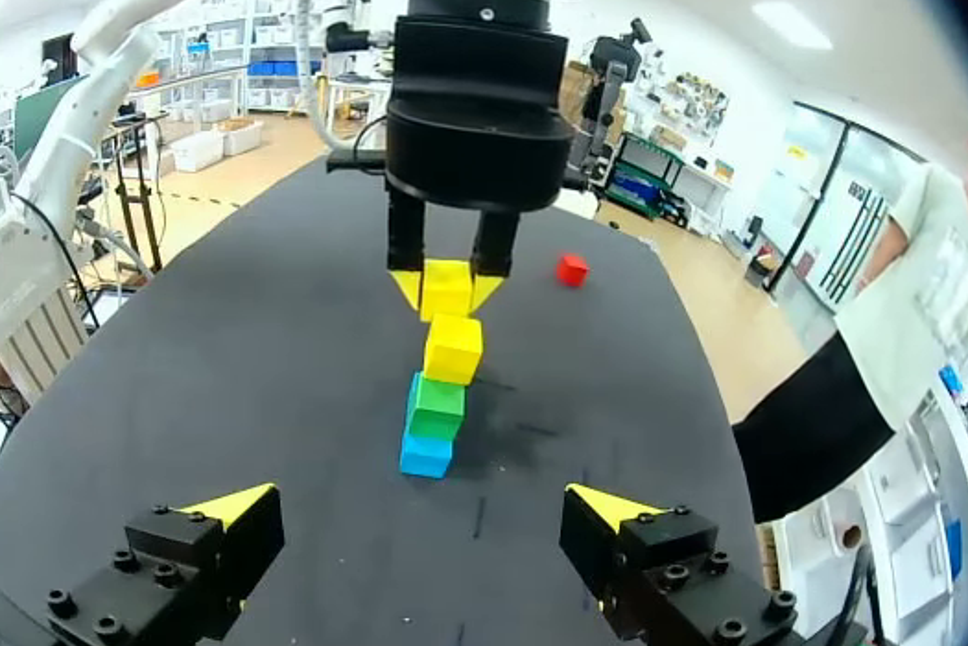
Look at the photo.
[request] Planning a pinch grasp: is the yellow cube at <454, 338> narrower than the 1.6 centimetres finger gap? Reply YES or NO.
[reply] NO
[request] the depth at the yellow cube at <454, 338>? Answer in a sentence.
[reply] The distance between the lens and the yellow cube at <454, 338> is 23.1 centimetres.
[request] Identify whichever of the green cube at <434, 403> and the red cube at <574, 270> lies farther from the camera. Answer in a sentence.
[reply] Between the green cube at <434, 403> and the red cube at <574, 270>, the greater distance from the camera belongs to the red cube.
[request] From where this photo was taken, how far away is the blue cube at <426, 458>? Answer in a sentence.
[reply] The camera sees the blue cube at <426, 458> at a depth of 24.5 centimetres.
